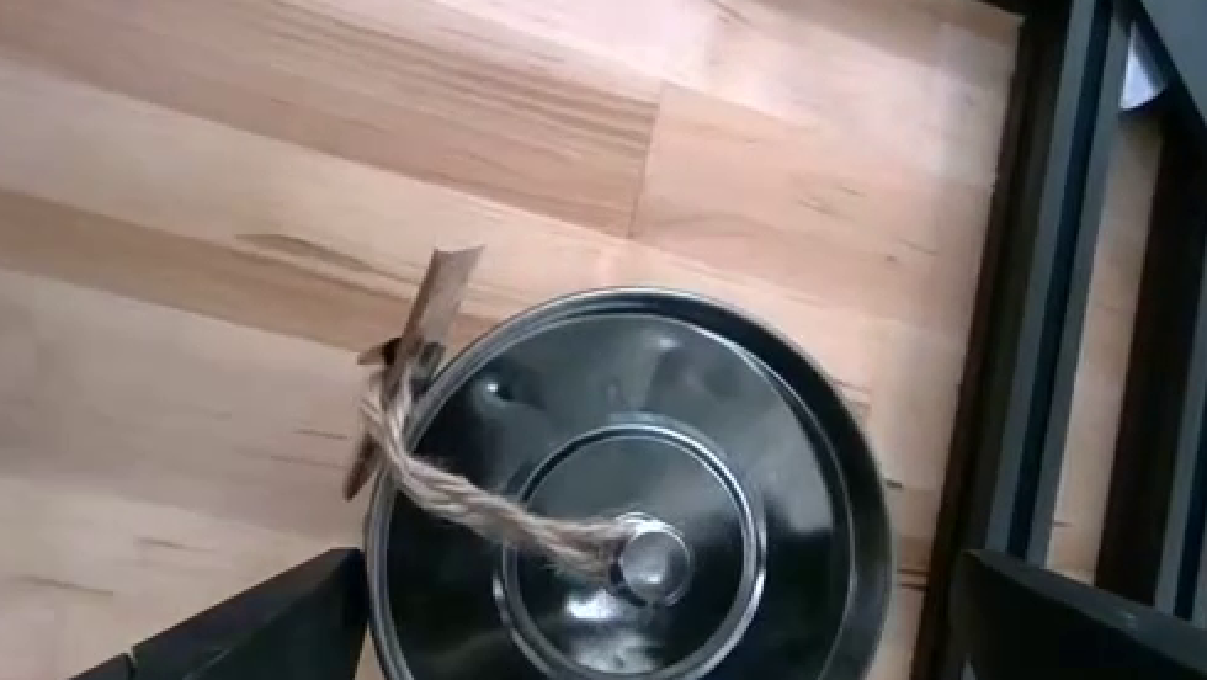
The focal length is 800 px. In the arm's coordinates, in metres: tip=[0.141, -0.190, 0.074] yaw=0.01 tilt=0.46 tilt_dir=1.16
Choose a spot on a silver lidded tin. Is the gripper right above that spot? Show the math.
Silver lidded tin: pixel (631, 560)
Going straight down, the gripper lands at: (661, 570)
Error right in the picture ≈ -0.005 m
Error up in the picture ≈ 0.002 m
Picture right, in the arm's axes = (cos(yaw), sin(yaw)) = (cos(0.01), sin(0.01)) = (1.000, 0.010)
Picture up, in the arm's axes = (-sin(yaw), cos(yaw)) = (-0.010, 1.000)
Move = error right × picture right + error up × picture up = -0.005 × (1.000, 0.010) + 0.002 × (-0.010, 1.000) = (-0.005, 0.002) m
Goal = tip + move = (0.141, -0.190) + (-0.005, 0.002) = (0.136, -0.188) m
Distance to move = √((-0.005)² + 0.002²) = 0.005 m
Lined up (within 0.02 m)? 0.005 < 0.02, so yes
